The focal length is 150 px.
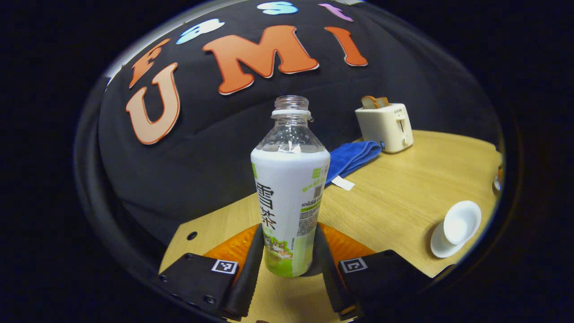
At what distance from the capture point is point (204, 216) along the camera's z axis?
19.12 inches

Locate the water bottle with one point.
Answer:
(289, 188)

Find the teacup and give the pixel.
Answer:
(462, 222)

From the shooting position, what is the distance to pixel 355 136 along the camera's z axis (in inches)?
23.15

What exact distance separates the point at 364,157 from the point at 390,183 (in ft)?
0.496

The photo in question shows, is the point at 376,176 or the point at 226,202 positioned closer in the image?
the point at 376,176

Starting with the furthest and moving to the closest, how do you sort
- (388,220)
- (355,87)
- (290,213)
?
(355,87)
(388,220)
(290,213)

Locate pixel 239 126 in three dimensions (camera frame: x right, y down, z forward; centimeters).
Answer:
(-16.1, -14.5, 44.7)

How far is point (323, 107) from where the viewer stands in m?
0.504

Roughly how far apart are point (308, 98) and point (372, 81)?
414mm

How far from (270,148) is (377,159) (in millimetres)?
459

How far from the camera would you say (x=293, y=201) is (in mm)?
88

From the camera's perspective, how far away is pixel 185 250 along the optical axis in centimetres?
28.4

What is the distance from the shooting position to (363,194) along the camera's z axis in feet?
0.995

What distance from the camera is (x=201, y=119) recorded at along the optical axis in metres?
0.397

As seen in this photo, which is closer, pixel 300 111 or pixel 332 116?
pixel 300 111

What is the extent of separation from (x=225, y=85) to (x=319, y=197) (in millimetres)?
493

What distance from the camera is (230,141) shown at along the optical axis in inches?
17.85

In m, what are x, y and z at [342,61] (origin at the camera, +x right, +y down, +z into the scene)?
(0.247, -0.525, 0.445)
